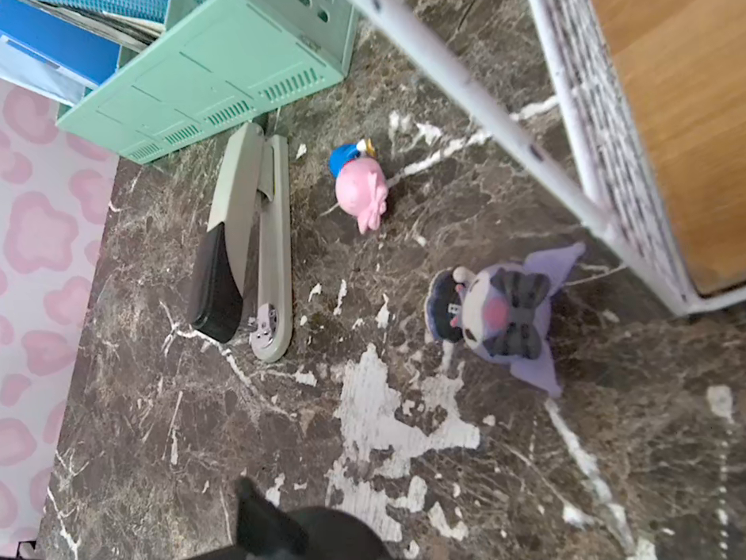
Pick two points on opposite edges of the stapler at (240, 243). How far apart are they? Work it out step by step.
Actual size ≈ 13.0 cm
Edge pixels: (240, 127), (240, 323)
Size in the image = 323 − 127 = 196 px
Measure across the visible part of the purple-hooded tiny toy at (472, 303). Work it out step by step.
Actual size ≈ 5.1 cm
Edge pixels: (428, 296), (550, 317)
Size in the image = √((550 − 428)² + (317 − 296)²) = 124 px
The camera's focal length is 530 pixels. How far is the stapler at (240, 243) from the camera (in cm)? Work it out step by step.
Distance from the camera = focal length × actual size ÷ size in the image = 530 × 13.0 ÷ 196 = 35.2 cm
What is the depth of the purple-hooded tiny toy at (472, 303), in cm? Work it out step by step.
Distance from the camera = focal length × actual size ÷ size in the image = 530 × 5.1 ÷ 124 = 21.8 cm
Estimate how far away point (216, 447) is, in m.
0.383
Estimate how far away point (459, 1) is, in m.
0.286
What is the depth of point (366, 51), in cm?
33.5
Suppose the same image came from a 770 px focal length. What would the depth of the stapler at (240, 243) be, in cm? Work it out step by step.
Distance from the camera = focal length × actual size ÷ size in the image = 770 × 13.0 ÷ 196 = 51.1 cm
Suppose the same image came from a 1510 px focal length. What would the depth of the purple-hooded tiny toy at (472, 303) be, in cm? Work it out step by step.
Distance from the camera = focal length × actual size ÷ size in the image = 1510 × 5.1 ÷ 124 = 62.1 cm
